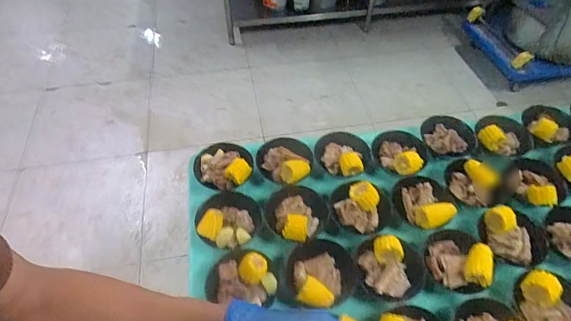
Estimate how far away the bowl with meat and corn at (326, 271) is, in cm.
73.3
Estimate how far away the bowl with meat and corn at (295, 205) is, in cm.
80.8
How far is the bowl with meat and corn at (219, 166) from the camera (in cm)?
85.7
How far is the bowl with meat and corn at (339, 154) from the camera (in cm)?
92.2
